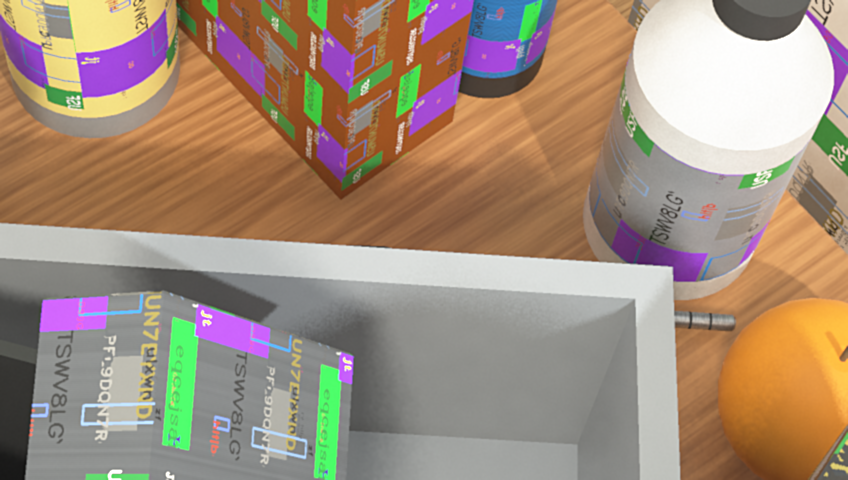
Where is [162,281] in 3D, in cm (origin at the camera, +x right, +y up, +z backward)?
(-7.9, -1.3, -55.4)

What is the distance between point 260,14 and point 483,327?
0.156 metres

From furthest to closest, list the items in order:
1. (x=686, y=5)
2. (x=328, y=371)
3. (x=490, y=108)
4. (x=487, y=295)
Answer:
(x=490, y=108)
(x=686, y=5)
(x=487, y=295)
(x=328, y=371)

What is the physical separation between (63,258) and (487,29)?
0.210 meters

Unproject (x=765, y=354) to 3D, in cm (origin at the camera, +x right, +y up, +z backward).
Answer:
(11.6, -3.9, -62.0)

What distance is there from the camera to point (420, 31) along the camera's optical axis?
2.090 ft

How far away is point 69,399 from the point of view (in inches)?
17.44

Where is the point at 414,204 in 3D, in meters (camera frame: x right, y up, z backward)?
(-0.004, 0.014, -0.702)

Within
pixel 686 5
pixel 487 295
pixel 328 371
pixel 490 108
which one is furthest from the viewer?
pixel 490 108

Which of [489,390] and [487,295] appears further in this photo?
[489,390]

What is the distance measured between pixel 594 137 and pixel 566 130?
0.037 ft

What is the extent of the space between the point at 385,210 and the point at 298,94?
60 mm

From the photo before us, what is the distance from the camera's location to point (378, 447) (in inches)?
25.58

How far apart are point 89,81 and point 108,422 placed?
0.259m

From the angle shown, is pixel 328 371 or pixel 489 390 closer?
pixel 328 371

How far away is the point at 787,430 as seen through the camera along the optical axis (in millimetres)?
611

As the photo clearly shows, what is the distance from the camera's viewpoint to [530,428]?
645 mm

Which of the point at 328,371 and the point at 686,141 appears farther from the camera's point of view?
the point at 686,141

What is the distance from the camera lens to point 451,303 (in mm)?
561

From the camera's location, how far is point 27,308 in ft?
1.881

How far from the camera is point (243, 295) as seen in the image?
56.0cm

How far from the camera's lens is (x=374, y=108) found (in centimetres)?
65.8

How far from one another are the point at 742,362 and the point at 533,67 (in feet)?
0.524
